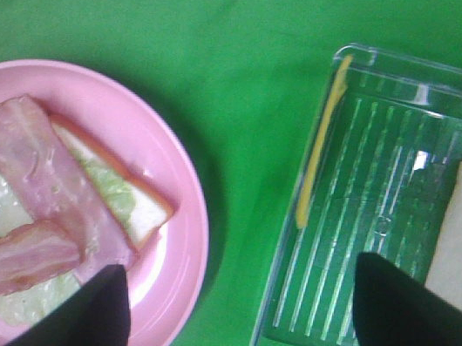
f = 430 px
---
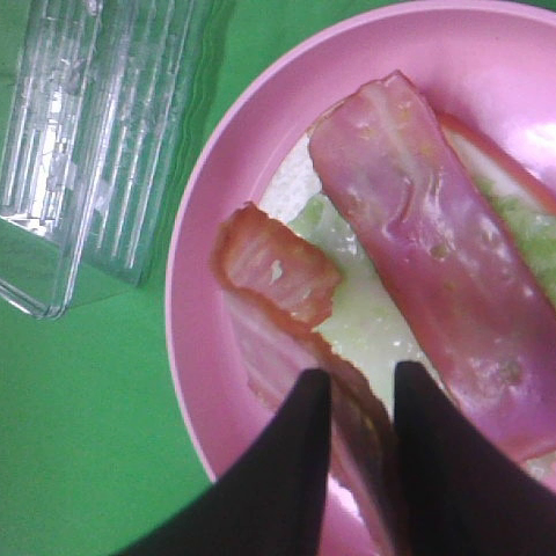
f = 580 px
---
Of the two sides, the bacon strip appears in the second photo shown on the right.
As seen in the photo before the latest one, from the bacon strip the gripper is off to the right.
